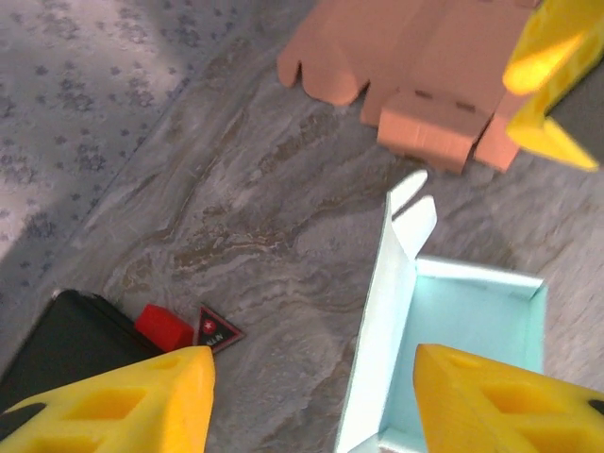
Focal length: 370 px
The off-center distance of the red block from the gripper centerline is 146 mm to the left.
The distance separating the paper box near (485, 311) from the fingertips is 287 mm.
The black triangular token is positioned to the gripper's left.
